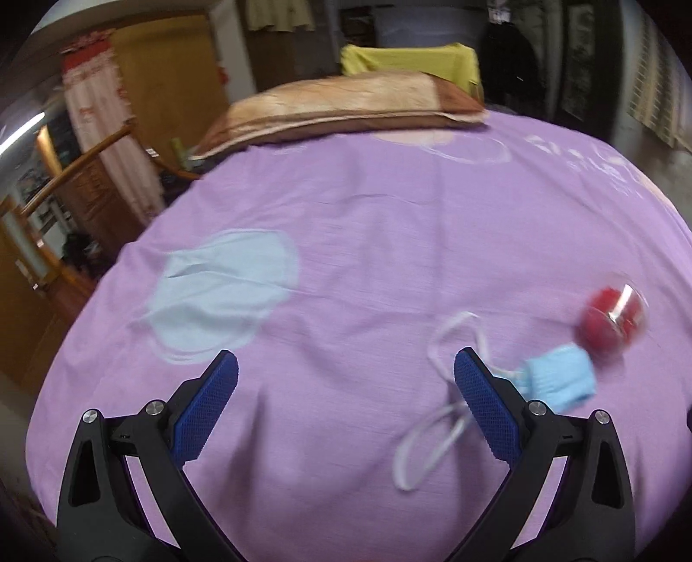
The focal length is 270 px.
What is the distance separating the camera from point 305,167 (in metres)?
0.346

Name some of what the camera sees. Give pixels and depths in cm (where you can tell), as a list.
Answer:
- mask (557, 381): 9.0 cm
- wooden chair (76, 165)

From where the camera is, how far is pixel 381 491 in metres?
0.096

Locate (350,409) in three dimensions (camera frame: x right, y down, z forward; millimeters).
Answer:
(2, 70, 129)

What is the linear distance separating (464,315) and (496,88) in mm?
2432

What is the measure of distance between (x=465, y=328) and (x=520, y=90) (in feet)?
7.877

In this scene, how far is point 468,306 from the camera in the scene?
0.163 m

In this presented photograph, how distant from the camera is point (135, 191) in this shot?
48.83 inches

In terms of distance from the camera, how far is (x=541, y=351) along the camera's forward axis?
129 mm

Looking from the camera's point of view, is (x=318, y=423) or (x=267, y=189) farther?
(x=267, y=189)

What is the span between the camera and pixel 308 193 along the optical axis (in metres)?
0.292

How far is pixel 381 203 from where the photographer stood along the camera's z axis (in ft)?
0.835

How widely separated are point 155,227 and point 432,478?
1.303 ft

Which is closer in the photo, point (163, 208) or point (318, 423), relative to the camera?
point (318, 423)

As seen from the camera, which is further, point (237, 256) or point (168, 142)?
point (168, 142)

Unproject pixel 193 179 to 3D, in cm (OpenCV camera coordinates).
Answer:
(-51.5, -32.7, 74.4)

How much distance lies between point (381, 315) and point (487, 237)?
0.121 metres

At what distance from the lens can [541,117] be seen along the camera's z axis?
1.506m
